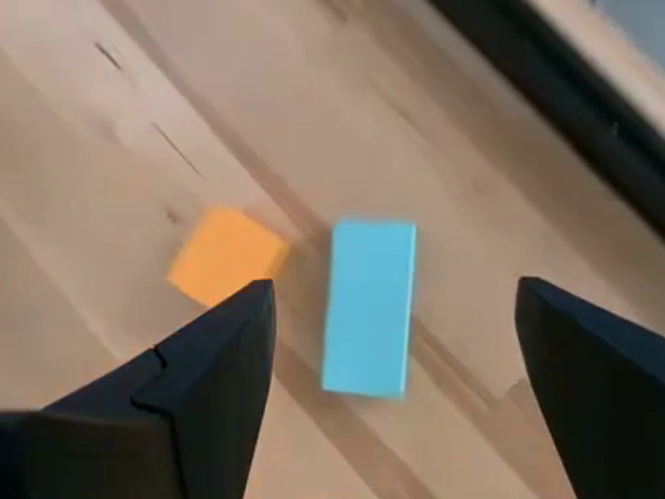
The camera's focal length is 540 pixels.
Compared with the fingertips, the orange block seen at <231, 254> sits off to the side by 5 cm left.
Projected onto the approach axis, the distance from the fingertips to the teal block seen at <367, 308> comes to 7 cm.
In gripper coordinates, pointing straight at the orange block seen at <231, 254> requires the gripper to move down.
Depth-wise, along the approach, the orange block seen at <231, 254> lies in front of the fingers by 7 cm.
